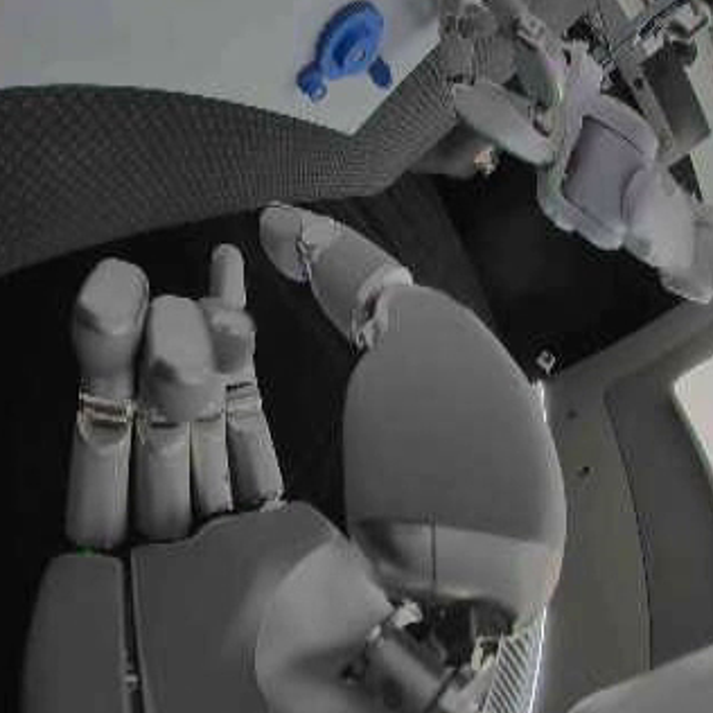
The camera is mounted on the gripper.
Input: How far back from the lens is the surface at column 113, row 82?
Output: Approximately 97 millimeters
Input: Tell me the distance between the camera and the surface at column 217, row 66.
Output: Approximately 143 millimeters
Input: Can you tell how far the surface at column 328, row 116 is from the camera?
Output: Approximately 291 millimeters
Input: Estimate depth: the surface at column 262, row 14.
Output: Approximately 130 millimeters
